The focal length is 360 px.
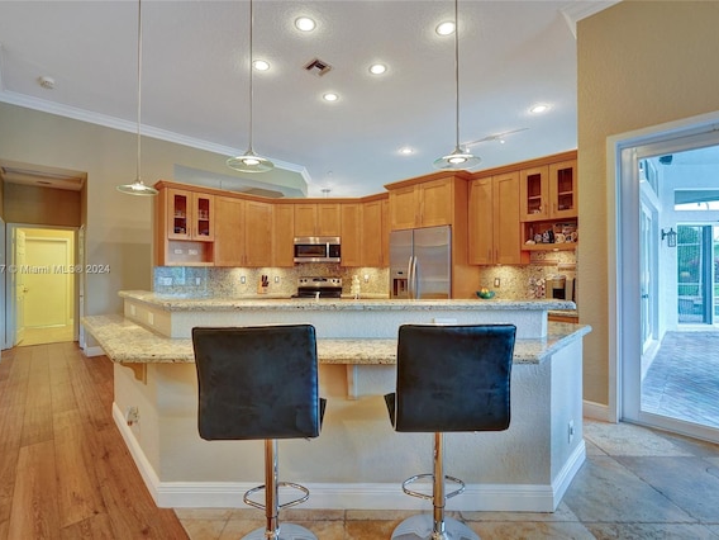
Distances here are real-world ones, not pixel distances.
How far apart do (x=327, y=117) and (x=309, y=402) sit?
437cm

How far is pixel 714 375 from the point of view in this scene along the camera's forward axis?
2.71 metres

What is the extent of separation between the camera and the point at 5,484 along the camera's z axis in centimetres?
210

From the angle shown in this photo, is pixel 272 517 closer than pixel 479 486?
Yes

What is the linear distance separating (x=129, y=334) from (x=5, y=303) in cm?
543

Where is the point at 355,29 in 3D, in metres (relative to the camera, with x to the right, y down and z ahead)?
(-0.04, -2.13, 3.19)

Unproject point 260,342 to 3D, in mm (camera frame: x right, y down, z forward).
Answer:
(-378, 276, 1356)

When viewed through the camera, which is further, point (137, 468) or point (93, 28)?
point (93, 28)

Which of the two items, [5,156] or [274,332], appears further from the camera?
[5,156]

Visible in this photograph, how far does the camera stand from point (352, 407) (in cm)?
190

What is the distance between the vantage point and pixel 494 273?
4894 mm

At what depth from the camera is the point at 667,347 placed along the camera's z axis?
2.97 metres

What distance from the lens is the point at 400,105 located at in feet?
15.1

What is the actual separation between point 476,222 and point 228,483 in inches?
159

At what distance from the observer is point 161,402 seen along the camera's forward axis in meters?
1.89

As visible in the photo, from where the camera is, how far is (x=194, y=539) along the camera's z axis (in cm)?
168

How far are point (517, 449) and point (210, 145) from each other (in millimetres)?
5945

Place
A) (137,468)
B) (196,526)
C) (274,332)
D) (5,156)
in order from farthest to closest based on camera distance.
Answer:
(5,156)
(137,468)
(196,526)
(274,332)

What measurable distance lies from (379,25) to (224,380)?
3186mm

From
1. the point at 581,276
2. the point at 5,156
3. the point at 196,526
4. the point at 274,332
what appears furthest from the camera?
the point at 5,156

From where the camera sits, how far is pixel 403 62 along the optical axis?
145 inches

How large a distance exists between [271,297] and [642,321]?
15.7 feet

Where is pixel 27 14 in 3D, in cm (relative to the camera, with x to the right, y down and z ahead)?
(-282, -216, 299)
